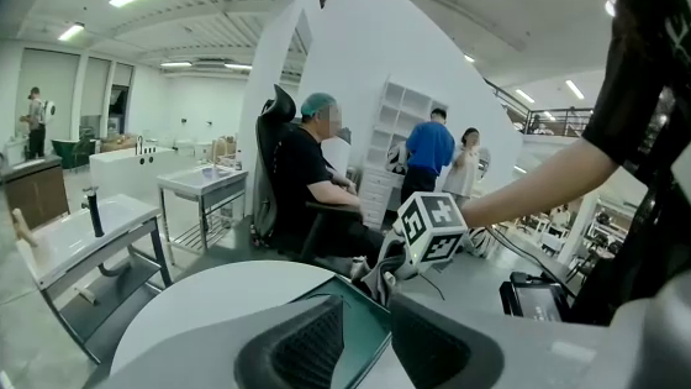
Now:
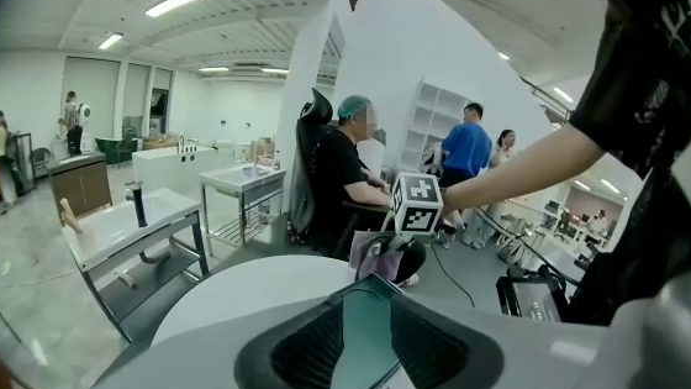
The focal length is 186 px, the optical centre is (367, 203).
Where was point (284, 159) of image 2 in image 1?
[246, 159]
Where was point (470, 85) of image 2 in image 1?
[435, 85]
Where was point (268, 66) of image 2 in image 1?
[232, 61]
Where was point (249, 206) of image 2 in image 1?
[210, 210]
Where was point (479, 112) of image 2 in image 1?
[443, 112]
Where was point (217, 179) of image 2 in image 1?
[176, 182]
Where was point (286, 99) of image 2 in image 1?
[248, 96]
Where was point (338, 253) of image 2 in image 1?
[304, 256]
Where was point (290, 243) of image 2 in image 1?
[255, 248]
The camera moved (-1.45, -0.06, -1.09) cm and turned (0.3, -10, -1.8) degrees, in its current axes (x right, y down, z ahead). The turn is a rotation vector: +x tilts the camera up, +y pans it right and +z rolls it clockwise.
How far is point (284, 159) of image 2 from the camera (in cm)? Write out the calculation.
Same point in image 1: (246, 159)
Lens distortion: too large to triangulate
Depth ≈ 180.1 cm
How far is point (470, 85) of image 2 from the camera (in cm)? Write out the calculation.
Same point in image 1: (435, 85)
Lens distortion: too large to triangulate
Depth ≈ 225.1 cm
